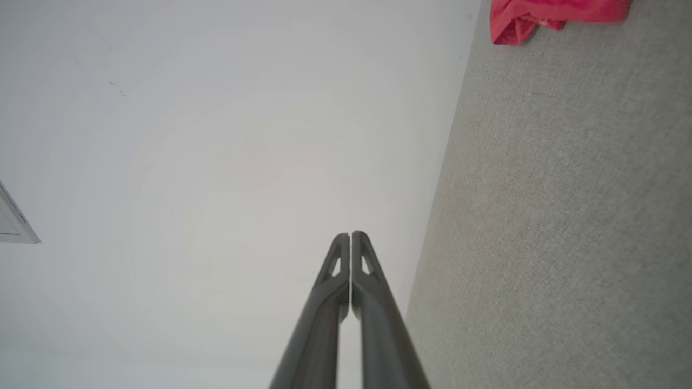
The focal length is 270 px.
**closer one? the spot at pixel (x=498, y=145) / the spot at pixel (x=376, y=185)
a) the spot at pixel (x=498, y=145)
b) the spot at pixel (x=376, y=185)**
a

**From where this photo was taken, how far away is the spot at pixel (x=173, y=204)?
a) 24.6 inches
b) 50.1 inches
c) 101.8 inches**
a

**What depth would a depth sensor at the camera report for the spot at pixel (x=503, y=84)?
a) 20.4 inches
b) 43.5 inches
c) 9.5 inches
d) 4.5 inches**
c

